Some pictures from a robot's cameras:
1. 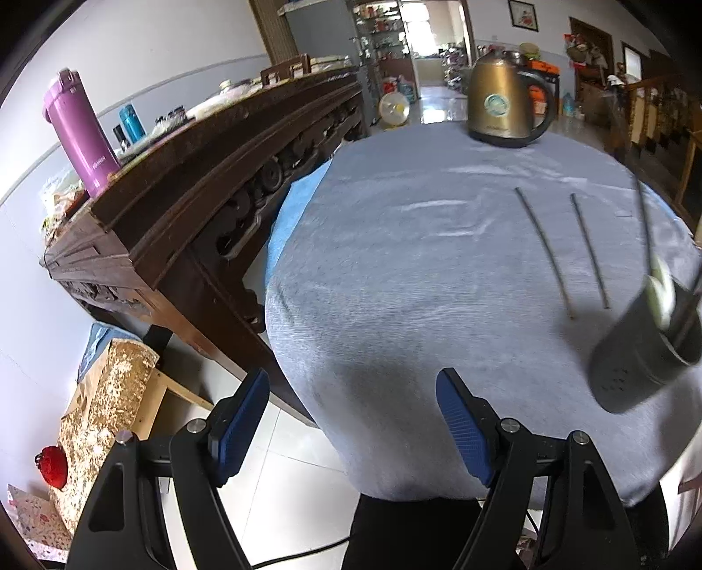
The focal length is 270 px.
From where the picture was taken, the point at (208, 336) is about 30.5 centimetres away.
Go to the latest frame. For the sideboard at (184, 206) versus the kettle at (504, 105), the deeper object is the kettle.
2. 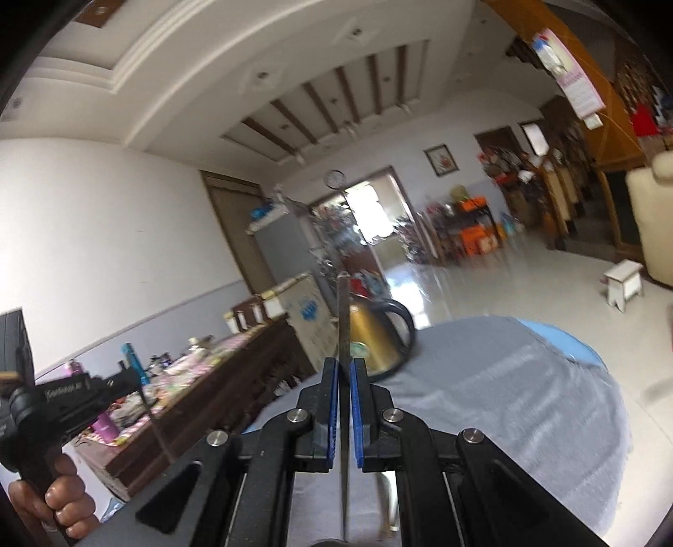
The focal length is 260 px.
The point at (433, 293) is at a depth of 305.0 centimetres.
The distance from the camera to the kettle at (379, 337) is 63.4 centimetres.
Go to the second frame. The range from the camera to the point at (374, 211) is 481.3 centimetres.
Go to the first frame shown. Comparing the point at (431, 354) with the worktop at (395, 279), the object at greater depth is the worktop at (395, 279).
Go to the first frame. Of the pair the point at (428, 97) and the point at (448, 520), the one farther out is the point at (428, 97).
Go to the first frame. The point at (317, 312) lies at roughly 27.1 centimetres from the camera.
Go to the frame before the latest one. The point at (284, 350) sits 26.7 centimetres from the camera.
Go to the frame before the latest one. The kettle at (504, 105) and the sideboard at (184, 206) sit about 59.9 centimetres from each other.
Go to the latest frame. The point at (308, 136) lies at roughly 336.3 centimetres from the camera.
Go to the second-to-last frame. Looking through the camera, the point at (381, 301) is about 26.4 centimetres away.
